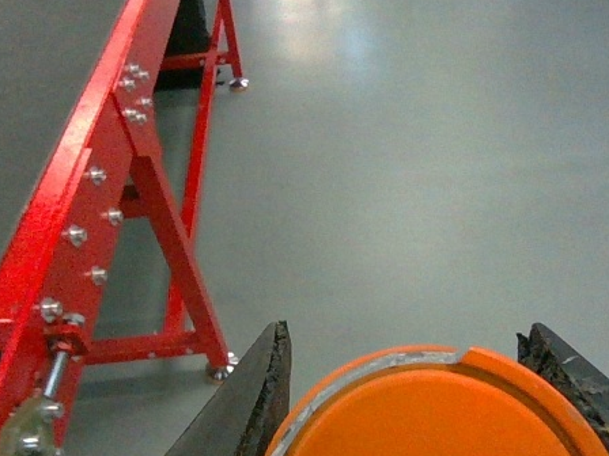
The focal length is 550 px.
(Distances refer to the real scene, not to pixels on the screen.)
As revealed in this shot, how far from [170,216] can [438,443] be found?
0.860 meters

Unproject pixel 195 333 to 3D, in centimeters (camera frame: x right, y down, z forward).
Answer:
(-23.9, 23.3, 120.0)

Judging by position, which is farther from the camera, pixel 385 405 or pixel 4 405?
pixel 4 405

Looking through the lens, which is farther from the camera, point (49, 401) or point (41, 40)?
point (41, 40)

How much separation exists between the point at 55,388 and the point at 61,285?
9.1cm

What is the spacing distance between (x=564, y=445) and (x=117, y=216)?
584mm

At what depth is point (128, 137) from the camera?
2.322 ft

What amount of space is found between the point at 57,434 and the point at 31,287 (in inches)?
4.40

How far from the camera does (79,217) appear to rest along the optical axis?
509 mm

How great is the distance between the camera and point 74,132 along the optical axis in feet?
1.910

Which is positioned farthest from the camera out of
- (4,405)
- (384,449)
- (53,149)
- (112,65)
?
(112,65)

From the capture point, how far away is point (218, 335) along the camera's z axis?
1.201m

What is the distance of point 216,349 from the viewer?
1219mm

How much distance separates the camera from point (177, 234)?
0.929m

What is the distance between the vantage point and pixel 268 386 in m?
0.081

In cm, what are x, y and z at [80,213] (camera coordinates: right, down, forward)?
(-20.7, -1.3, 51.4)

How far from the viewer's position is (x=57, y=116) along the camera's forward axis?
2.008 feet

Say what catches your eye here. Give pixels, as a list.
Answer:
- grey floor [457,111]
